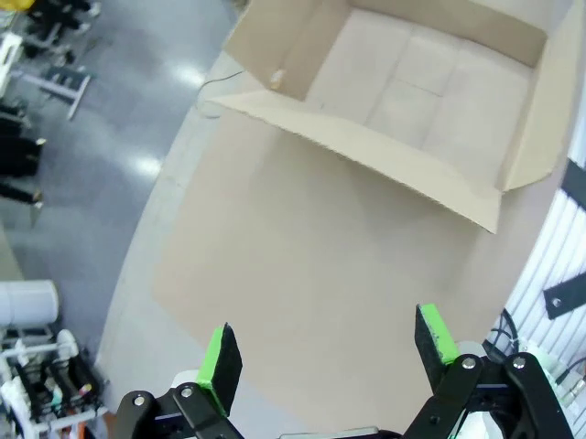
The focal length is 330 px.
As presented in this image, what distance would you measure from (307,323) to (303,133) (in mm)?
323

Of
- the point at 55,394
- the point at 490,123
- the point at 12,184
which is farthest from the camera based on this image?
the point at 12,184

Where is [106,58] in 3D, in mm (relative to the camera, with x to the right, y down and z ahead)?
(-1668, -1490, 2411)

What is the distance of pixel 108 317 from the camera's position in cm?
202.7

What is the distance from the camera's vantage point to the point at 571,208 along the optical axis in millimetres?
469

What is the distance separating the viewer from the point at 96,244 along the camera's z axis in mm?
2155

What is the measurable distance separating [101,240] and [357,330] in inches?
86.97

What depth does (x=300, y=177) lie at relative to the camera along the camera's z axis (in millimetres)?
546

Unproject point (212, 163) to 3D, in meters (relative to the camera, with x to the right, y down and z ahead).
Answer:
(-0.152, -0.118, 0.627)

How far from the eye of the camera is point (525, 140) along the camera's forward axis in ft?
1.004

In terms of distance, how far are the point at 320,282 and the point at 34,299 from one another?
277.0 centimetres

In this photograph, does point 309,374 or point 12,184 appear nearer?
point 309,374

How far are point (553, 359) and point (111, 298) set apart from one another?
2.367 meters

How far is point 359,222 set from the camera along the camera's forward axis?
0.500 metres

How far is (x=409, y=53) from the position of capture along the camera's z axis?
480mm

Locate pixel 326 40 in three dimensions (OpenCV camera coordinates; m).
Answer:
(0.061, -0.317, 0.513)

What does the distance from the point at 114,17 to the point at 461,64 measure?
3.366 m

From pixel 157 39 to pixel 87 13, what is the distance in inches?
69.22

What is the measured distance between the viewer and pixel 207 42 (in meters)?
1.875

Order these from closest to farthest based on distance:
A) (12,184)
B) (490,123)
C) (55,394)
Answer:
(490,123) → (55,394) → (12,184)

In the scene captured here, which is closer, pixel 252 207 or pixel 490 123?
pixel 490 123

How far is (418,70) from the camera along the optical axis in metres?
0.472

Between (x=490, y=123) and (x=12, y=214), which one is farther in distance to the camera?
(x=12, y=214)
